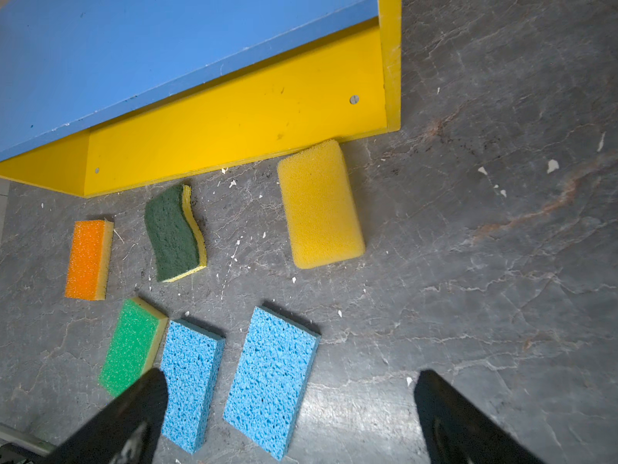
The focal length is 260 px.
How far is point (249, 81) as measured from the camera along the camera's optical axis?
329 mm

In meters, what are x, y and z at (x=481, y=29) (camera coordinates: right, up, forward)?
(0.163, 0.179, 0.256)

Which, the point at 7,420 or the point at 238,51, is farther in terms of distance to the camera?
the point at 7,420

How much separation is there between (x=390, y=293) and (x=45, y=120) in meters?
0.372

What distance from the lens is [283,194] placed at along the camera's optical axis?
0.905 feet

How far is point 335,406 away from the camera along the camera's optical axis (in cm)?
25.6

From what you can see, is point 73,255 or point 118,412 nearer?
point 118,412

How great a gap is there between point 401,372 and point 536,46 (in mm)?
294

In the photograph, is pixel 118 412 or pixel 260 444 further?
pixel 260 444

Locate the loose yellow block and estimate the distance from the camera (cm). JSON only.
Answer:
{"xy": [319, 205], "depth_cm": 26.0}

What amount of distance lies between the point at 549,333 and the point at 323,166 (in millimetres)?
225

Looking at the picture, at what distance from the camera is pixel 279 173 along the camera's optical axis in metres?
0.279

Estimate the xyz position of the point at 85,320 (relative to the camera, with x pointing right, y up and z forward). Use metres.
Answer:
(-0.361, -0.132, 0.396)

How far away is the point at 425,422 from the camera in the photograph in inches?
3.57

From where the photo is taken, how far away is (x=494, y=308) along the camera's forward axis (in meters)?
0.226

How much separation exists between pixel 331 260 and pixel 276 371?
12.2 centimetres

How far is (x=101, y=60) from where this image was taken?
0.219 meters

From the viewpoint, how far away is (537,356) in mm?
213
